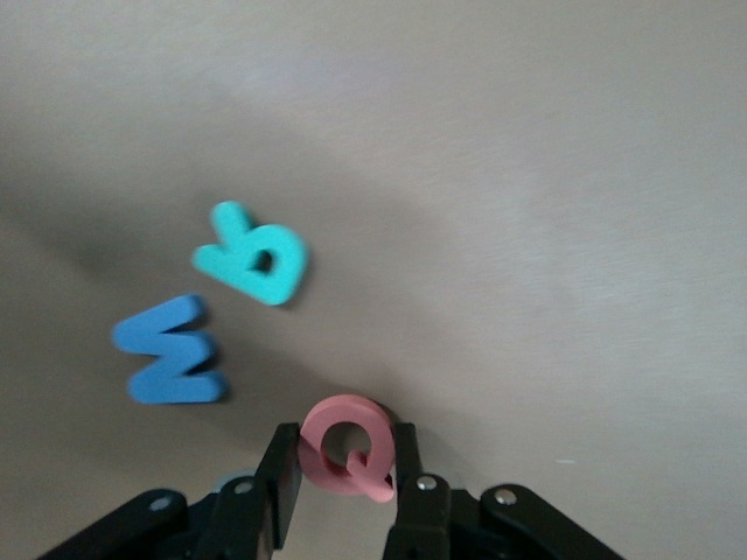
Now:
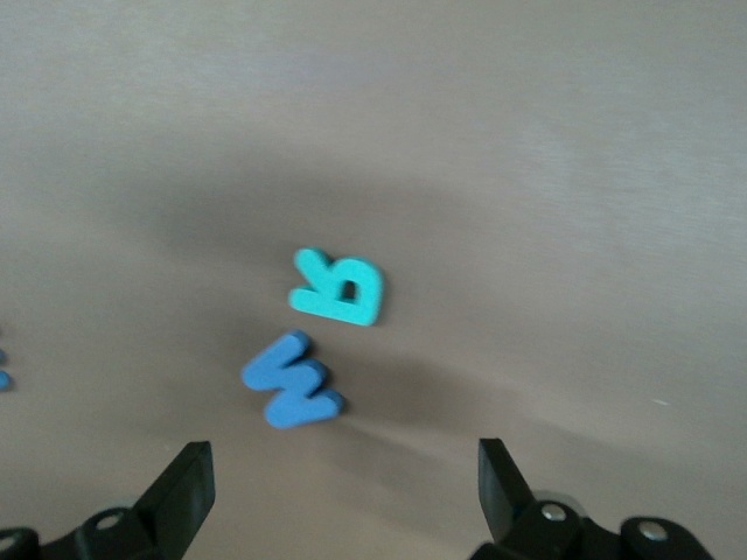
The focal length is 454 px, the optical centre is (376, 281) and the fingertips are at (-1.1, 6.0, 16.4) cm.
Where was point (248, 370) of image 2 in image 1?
[121, 327]
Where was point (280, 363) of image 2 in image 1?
[162, 327]
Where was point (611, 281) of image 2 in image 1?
[544, 320]
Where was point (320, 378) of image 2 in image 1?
[205, 355]
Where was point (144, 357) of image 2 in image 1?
out of view
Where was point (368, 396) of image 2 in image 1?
[255, 387]
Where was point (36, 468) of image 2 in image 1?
out of view
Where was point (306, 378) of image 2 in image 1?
[189, 351]
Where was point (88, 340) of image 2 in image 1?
out of view
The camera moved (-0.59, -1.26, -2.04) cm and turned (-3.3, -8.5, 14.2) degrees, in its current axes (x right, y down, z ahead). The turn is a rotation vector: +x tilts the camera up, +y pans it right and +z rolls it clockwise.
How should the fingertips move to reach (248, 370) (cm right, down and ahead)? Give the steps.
Match in image 1: (121, 327)
Lens distortion: small
Without the rotation = (121, 327) rotated by (3.3, 8.5, -14.2) degrees = (218, 348)
Disparity in x = 218 − 248 = -30 px
Pixels from centre = 218 − 376 = -158 px
Depth = (focal length × move right − pixels from centre × move ahead) / disparity = (454 × (-0.59) − (-158) × (-2.04)) / (-30) = (-267.86 − 322.32) / (-30) = -590.18 / (-30) = 19.7 cm
Right of the camera = (x − centre x) × depth / focal length = (248 − 376) × 19.7 / 454 = -5.6 cm
Down from the camera = (y − centre y) × depth / focal length = (370 − 281) × 19.7 / 454 = 3.9 cm
From the fingertips = (right, down, depth) − fingertips = (-5.6, 3.9, 19.7) − (-1.1, 6.0, 16.4) = (-4.5, -2.1, 3.3) cm
Between the fingers? no
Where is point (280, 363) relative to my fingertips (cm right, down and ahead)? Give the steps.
Match in image 1: (162, 327)
Lens distortion: small
Without the rotation = (162, 327) rotated by (3.3, 8.5, -14.2) degrees = (253, 339)
Disparity in x = 253 − 280 = -27 px
Pixels from centre = 253 − 376 = -123 px
Depth = (focal length × move right − pixels from centre × move ahead) / disparity = (454 × (-0.59) − (-123) × (-2.04)) / (-27) = (-267.86 − 250.92) / (-27) = -518.78 / (-27) = 19.2 cm
Right of the camera = (x − centre x) × depth / focal length = (280 − 376) × 19.2 / 454 = -4.1 cm
Down from the camera = (y − centre y) × depth / focal length = (363 − 281) × 19.2 / 454 = 3.5 cm
From the fingertips = (right, down, depth) − fingertips = (-4.1, 3.5, 19.2) − (-1.1, 6.0, 16.4) = (-3.0, -2.5, 2.8) cm
Between the fingers? no
